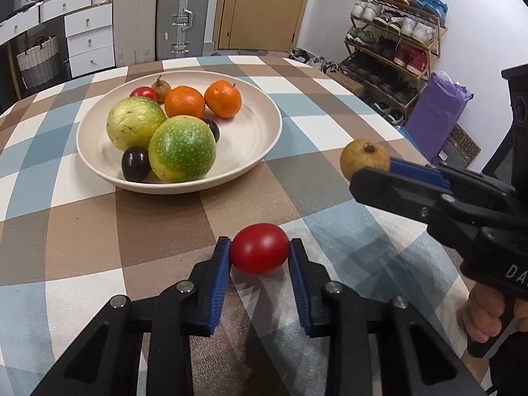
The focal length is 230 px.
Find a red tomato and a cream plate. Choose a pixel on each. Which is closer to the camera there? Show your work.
Red tomato: at (260, 247), depth: about 10.6 cm
Cream plate: at (248, 135), depth: about 21.8 cm
Comparison: 10.6 < 21.8
Closer to the camera: red tomato
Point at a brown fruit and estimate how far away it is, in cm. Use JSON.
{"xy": [362, 153], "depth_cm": 10.6}
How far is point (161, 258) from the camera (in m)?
0.126
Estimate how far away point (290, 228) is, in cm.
15.9
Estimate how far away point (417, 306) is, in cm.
12.5
